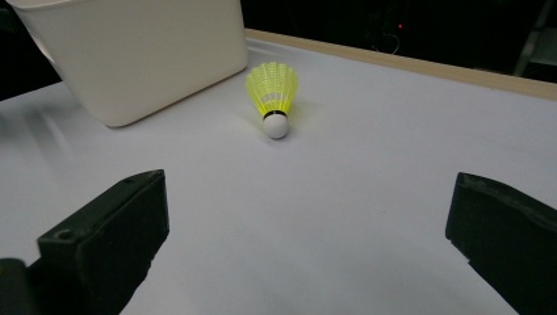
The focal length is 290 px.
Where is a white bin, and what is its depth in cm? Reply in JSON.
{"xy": [135, 51], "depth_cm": 33.2}
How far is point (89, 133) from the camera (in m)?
0.370
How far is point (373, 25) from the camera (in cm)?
135.2
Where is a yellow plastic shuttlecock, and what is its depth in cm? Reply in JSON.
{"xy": [271, 80], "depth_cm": 31.5}
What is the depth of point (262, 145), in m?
0.303
